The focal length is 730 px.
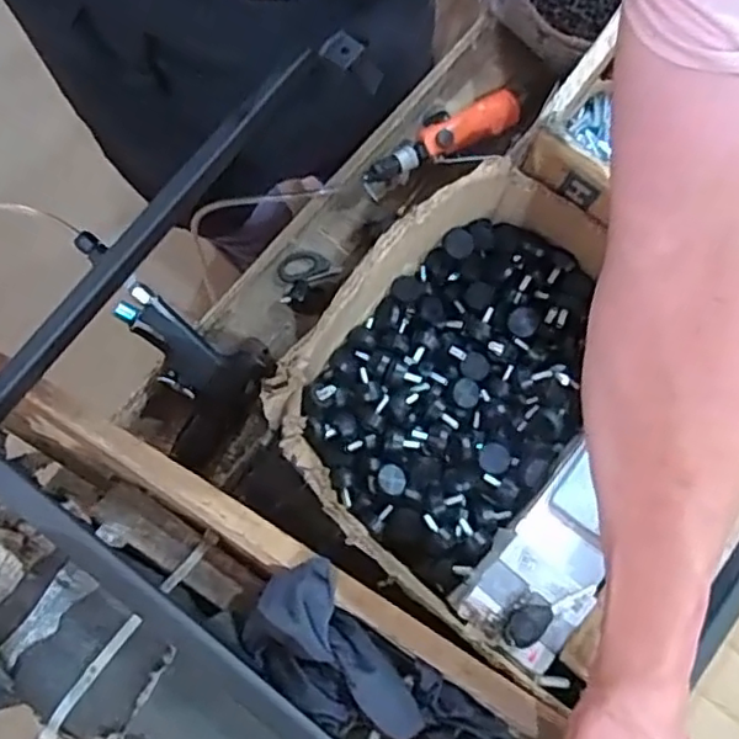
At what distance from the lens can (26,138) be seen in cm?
159.0

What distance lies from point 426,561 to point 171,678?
240mm

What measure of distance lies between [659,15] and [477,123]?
0.514m

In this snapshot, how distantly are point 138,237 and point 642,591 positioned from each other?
0.398m

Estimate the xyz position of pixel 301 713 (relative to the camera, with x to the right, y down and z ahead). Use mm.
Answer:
(-46, 230, 496)

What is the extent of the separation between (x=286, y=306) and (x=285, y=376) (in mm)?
214

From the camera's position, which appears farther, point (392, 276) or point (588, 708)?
point (392, 276)

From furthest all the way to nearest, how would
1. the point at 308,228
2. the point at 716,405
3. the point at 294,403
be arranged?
the point at 308,228 > the point at 294,403 > the point at 716,405

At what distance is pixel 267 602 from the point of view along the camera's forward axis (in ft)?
1.691

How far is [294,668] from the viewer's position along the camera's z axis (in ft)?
1.686

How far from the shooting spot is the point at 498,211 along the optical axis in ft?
2.293

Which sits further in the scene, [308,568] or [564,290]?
[564,290]

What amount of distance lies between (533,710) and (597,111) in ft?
1.750

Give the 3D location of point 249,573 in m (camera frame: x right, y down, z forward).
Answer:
(-0.090, 0.152, 0.551)

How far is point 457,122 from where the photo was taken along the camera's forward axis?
2.557 ft

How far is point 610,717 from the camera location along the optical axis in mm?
412

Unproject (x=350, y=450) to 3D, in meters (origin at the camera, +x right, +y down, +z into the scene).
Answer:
(-0.017, 0.072, 0.663)

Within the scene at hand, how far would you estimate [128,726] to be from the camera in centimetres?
48.7

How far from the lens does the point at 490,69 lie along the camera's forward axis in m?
0.838

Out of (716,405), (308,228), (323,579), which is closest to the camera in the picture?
(716,405)

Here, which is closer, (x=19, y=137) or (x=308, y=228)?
(x=308, y=228)

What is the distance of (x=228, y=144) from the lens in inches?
21.24

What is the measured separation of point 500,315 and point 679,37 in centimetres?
41.3
